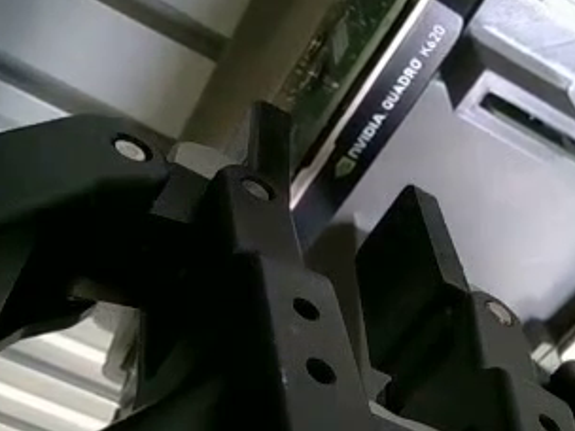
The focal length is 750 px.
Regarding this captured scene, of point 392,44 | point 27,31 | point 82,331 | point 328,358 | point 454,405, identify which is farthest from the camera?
point 82,331

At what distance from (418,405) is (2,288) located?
6.1cm

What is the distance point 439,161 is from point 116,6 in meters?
0.11

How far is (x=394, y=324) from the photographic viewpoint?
12.7 centimetres

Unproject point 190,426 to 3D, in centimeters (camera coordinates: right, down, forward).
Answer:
(-1.0, 2.1, 7.5)

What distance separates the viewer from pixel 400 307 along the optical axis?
12.8cm

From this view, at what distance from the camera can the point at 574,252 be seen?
0.25m

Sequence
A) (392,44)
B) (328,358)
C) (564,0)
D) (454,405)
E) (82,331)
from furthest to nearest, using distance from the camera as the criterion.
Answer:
(82,331) > (564,0) > (392,44) > (454,405) > (328,358)

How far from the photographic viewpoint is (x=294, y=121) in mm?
164

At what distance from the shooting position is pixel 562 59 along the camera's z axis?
21.3cm

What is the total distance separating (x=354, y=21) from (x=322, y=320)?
8.7 centimetres

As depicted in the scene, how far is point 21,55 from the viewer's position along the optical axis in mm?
227

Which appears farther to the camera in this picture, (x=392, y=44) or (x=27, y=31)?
(x=27, y=31)

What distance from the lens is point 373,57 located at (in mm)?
141

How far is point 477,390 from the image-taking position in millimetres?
99

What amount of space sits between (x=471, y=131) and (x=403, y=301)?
0.377 feet

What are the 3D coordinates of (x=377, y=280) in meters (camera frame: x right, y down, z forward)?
(0.017, 0.012, 0.139)

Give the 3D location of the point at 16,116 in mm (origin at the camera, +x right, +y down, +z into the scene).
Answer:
(-86, -32, 239)

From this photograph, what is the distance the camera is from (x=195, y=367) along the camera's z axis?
9.0cm

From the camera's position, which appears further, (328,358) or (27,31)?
(27,31)

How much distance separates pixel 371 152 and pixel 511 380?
0.215 ft

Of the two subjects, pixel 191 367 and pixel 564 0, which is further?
pixel 564 0

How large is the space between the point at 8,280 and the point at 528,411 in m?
0.07
